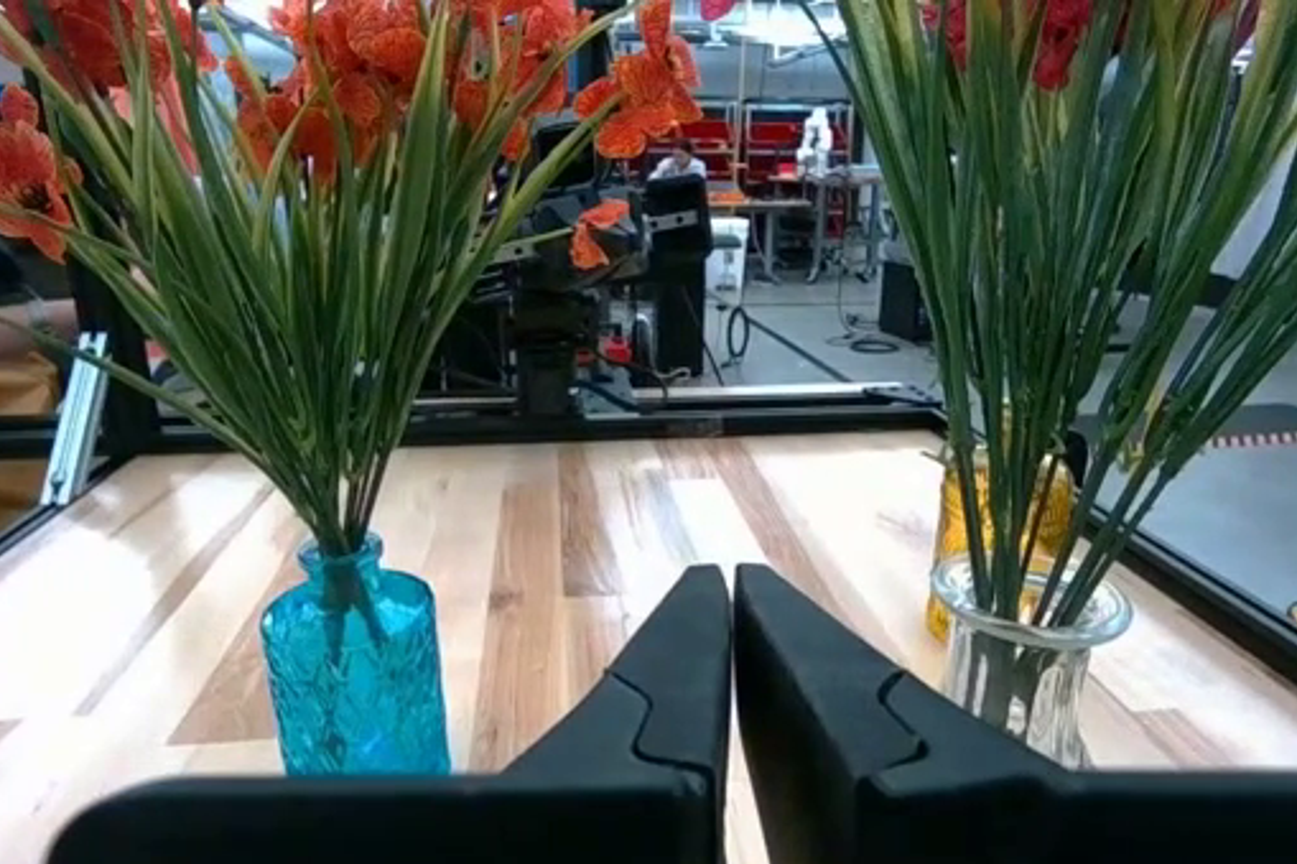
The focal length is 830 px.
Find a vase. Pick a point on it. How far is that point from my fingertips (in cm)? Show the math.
Where the fingertips would meet: pixel (735, 608), depth ~ 10.9 cm
Vase: pixel (347, 628), depth ~ 29.0 cm
Ahead = object depth - fingertip depth = 29.0 - 10.9 = 18.1 cm
Right of the fingertips ~ -11.8 cm
Down from the fingertips ~ 3.8 cm
Straight-line distance = sqrt(ahead**2 + right**2 + down**2) = sqrt(18.1**2 + (-11.8)**2 + 3.8**2) = 21.9 cm
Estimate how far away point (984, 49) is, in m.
0.200
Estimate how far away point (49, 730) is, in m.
0.353
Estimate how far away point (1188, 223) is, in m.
0.207
